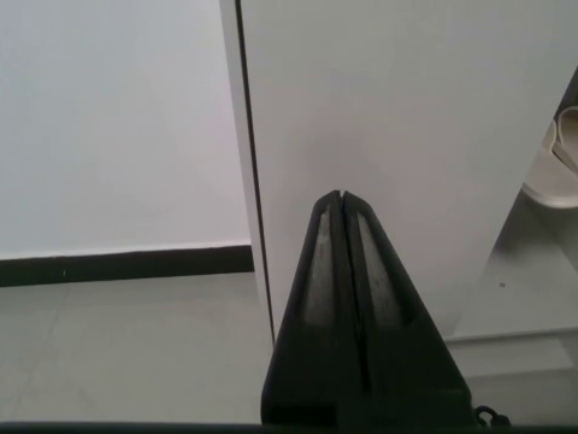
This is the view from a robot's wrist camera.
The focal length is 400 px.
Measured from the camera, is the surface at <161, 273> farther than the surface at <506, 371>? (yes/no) Yes.
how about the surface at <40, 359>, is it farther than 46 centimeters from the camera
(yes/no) Yes.
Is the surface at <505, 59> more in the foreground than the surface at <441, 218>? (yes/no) Yes.
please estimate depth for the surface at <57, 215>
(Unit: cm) Approximately 69.3 centimeters.
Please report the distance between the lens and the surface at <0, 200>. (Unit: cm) 66.7 centimeters or so.
